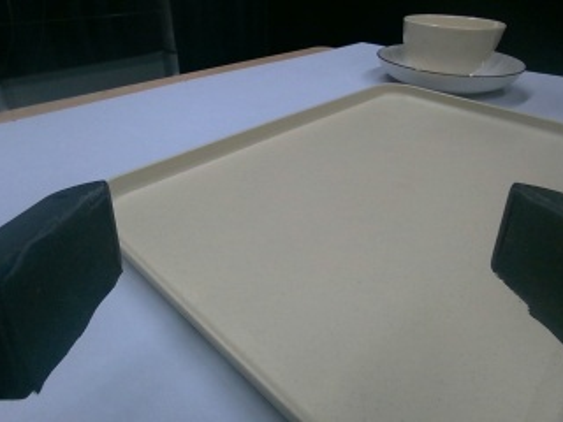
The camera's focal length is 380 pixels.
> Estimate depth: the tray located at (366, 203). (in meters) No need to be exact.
0.26 metres
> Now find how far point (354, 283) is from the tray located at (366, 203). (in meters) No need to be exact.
0.08 metres
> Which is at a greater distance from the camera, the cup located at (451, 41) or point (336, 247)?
the cup located at (451, 41)
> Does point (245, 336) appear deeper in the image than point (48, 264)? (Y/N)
Y
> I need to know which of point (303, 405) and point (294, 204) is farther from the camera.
point (294, 204)
